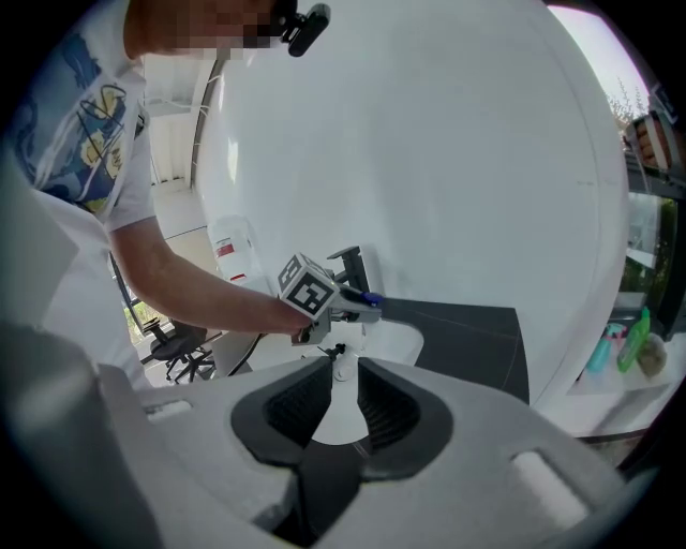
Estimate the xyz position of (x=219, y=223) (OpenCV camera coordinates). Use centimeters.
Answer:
(-78.5, -32.2, 85.1)

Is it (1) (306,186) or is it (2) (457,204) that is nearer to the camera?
(2) (457,204)

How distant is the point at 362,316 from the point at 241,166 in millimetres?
1065

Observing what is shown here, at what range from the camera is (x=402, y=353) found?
35.2 cm

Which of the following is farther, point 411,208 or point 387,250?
point 387,250

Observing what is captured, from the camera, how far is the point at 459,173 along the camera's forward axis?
0.265m

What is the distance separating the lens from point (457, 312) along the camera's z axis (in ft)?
1.090

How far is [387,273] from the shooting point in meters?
0.467

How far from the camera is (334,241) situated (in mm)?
544

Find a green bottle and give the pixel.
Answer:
(641,339)

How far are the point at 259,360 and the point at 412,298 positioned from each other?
0.458m

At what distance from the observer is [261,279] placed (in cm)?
100.8

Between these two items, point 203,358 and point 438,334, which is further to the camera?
point 203,358

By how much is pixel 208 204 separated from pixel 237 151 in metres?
1.288

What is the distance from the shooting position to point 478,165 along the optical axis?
23.4cm

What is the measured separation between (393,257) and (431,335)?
0.223 metres

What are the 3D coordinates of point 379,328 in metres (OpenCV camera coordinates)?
(0.093, 0.140, 0.401)

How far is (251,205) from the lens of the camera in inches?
32.45
